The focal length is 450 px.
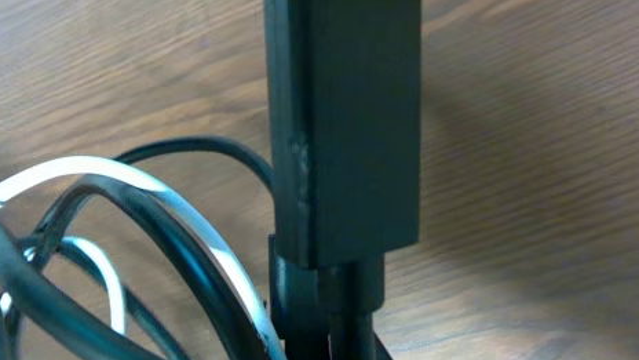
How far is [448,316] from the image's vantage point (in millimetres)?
235

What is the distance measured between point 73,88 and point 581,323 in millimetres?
378

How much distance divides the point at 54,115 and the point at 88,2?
10.4 centimetres

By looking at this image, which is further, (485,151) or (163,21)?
(163,21)

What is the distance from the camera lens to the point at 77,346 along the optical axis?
0.064 meters

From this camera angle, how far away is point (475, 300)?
0.235 metres

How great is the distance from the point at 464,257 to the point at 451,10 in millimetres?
154

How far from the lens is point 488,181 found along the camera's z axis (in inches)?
9.89

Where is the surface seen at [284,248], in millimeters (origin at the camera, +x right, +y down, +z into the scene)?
(-5, 10, 65)

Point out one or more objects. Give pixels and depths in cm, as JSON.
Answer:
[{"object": "black plug", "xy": [347, 106], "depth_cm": 6.3}]

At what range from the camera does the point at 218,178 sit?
0.293 meters

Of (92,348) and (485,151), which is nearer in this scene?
(92,348)

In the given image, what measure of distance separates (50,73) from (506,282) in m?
0.373

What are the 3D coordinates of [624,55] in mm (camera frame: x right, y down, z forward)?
(165, -67, 254)

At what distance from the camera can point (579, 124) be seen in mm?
249

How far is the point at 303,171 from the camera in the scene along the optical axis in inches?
2.42

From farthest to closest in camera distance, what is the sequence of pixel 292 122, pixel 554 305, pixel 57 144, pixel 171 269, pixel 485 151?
pixel 57 144
pixel 171 269
pixel 485 151
pixel 554 305
pixel 292 122

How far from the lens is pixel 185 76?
32.5 centimetres
